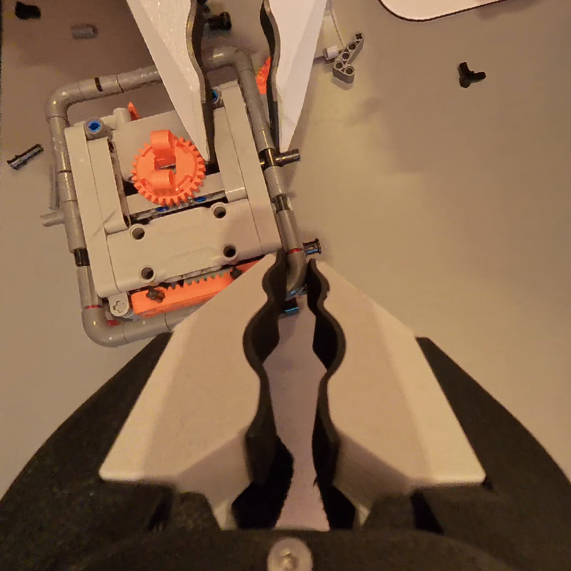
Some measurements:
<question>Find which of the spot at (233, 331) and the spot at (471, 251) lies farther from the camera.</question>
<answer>the spot at (471, 251)</answer>
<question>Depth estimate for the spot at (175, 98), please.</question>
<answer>0.147 m</answer>
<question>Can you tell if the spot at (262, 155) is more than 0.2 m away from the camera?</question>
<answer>no</answer>
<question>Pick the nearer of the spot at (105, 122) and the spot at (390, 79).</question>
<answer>the spot at (105, 122)</answer>
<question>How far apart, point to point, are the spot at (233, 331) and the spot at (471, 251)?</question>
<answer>0.199 m</answer>
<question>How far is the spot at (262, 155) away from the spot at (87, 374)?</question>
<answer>0.185 m</answer>
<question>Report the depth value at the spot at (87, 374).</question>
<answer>0.252 m</answer>
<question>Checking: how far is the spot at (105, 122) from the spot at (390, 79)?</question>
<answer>0.190 m</answer>
